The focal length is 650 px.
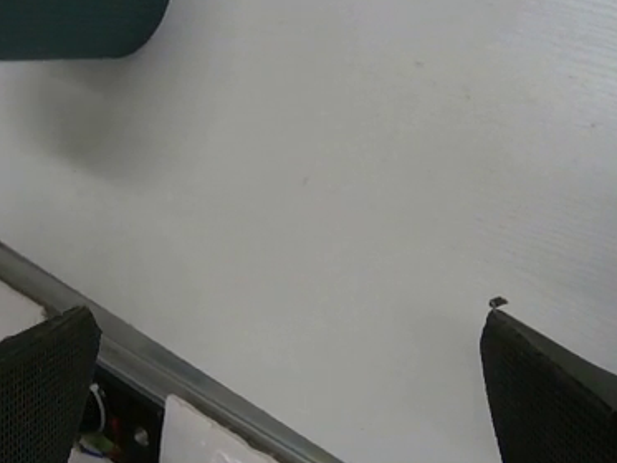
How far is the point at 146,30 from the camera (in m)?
0.533

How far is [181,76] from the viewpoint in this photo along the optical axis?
0.545 meters

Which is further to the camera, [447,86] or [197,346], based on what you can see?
[197,346]

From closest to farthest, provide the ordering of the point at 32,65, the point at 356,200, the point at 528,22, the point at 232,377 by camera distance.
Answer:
the point at 528,22 < the point at 356,200 < the point at 232,377 < the point at 32,65

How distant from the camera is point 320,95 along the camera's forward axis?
18.36 inches

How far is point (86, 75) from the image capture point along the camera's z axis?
2.027 feet

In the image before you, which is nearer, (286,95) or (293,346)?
(286,95)

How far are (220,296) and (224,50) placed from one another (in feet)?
0.671

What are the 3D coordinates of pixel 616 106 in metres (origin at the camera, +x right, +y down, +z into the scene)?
(0.169, -0.069, 0.354)

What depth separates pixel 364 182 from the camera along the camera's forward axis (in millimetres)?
455

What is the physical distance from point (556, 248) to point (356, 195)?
0.142 meters

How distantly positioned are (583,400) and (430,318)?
13.96 inches

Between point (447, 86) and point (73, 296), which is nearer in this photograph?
point (447, 86)

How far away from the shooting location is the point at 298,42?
47.0 centimetres

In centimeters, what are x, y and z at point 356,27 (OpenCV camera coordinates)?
(3.3, -13.8, 44.1)

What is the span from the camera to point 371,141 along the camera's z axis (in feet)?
1.469

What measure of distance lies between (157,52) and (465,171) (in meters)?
0.294

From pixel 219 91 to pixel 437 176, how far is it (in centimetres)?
20.0

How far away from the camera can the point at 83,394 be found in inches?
5.66

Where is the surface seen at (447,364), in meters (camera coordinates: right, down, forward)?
(0.095, 0.091, 0.440)

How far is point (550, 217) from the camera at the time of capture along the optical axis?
15.11 inches

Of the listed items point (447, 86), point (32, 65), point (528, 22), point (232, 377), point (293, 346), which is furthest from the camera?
point (32, 65)

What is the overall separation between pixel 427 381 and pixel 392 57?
22.3cm
